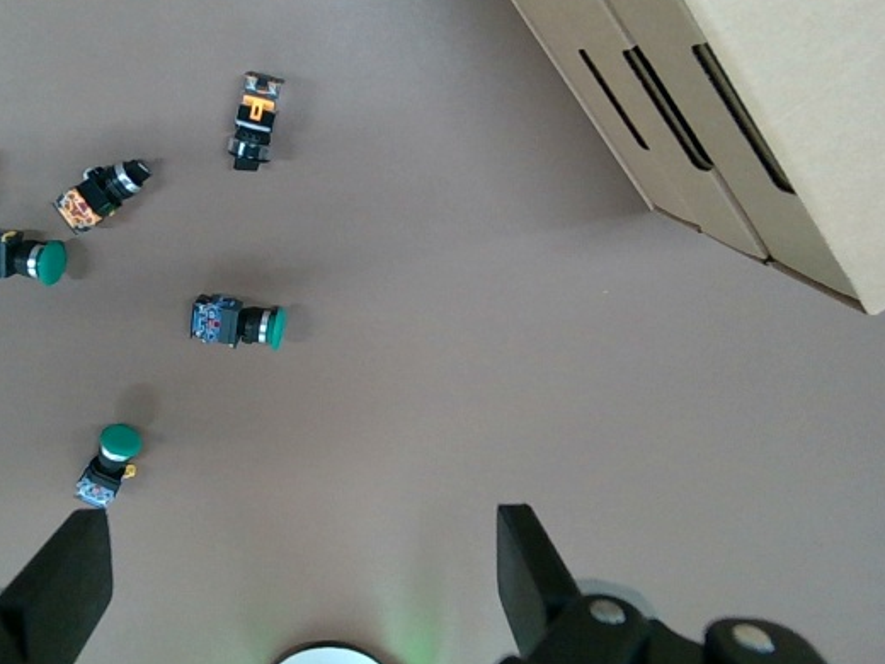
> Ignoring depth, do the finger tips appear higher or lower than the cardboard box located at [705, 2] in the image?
The finger tips are lower in the image.
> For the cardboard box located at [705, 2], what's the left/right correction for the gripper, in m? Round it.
I'd say 0.17 meters to the right.
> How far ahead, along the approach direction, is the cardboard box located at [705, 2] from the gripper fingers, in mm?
138 millimeters or so.
